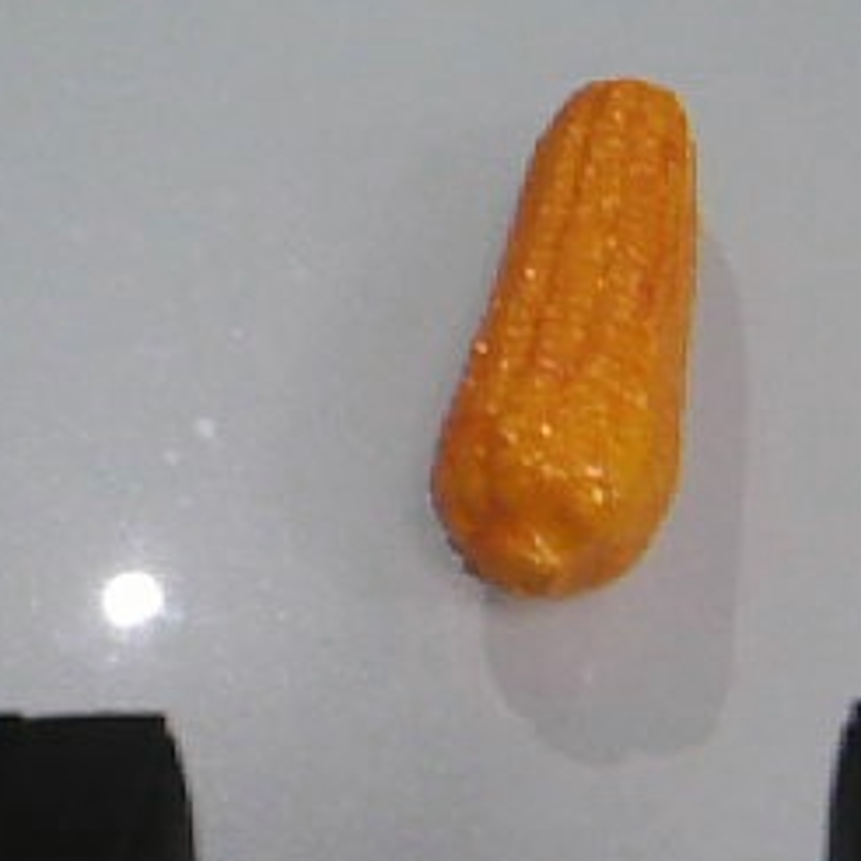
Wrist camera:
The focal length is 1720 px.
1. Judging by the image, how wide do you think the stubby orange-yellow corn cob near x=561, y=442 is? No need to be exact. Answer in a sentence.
I'd estimate 0.04 m.
